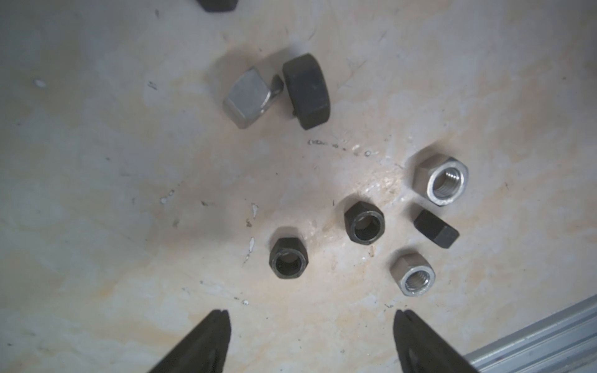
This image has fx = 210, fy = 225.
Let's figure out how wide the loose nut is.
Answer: To fit around the loose nut, the fingers should spread 12mm.
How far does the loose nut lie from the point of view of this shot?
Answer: The distance between the lens and the loose nut is 115mm.
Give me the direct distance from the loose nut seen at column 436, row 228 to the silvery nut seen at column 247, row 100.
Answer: Going straight from the loose nut to the silvery nut covers 112mm.
